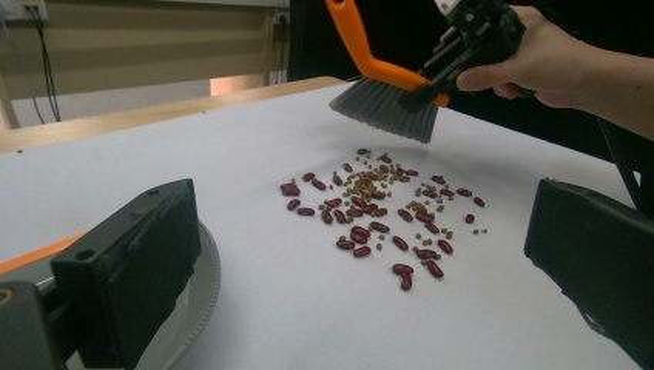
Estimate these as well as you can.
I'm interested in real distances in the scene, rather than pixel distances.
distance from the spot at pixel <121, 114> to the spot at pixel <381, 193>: 14.6 inches
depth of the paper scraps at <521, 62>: not in this picture
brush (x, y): <384, 93>
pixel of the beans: <380, 227>
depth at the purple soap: not in frame
